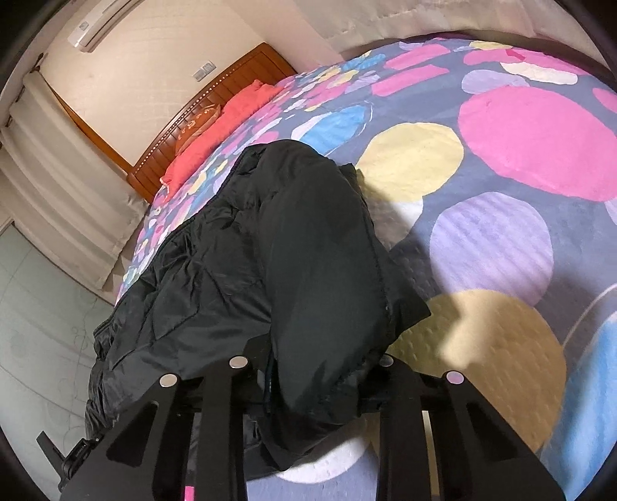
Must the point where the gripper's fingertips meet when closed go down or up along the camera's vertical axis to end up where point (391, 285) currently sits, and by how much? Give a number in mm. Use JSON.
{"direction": "up", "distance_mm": 27}

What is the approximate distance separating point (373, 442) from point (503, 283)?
0.099 meters

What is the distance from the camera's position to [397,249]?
137 millimetres

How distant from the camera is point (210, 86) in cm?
118.0

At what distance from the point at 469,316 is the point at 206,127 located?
54.25 inches

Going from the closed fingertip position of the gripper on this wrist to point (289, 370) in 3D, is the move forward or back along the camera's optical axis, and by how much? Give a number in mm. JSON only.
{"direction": "back", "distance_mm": 50}

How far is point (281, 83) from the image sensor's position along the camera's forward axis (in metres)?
1.079

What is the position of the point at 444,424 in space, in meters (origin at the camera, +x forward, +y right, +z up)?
(0.051, 0.041, -0.051)

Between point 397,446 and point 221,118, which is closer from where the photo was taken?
point 397,446

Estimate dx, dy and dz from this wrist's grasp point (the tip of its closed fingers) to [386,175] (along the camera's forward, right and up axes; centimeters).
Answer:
(4.9, 6.0, 10.5)

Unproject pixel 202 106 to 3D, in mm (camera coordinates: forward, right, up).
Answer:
(1237, -738, 1040)

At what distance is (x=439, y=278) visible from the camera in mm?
112

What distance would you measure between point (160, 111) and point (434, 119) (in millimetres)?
1805

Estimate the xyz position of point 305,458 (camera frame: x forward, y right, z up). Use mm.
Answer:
(97, -4, -109)

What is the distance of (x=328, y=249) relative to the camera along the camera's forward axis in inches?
3.92

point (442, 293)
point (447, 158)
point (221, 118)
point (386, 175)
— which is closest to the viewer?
point (442, 293)

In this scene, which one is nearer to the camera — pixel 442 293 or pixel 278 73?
pixel 442 293

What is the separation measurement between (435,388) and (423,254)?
0.079 m

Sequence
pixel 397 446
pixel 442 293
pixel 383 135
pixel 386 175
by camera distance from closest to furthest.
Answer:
1. pixel 397 446
2. pixel 442 293
3. pixel 386 175
4. pixel 383 135

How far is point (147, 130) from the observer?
3.990 ft

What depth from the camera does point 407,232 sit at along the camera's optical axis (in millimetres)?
140

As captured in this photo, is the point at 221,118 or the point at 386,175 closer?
the point at 386,175

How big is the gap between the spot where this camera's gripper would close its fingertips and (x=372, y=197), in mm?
107

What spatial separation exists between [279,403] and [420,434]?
0.052m

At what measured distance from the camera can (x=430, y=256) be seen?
12.2 centimetres

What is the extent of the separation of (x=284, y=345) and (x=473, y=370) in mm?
82

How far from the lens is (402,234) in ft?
0.462
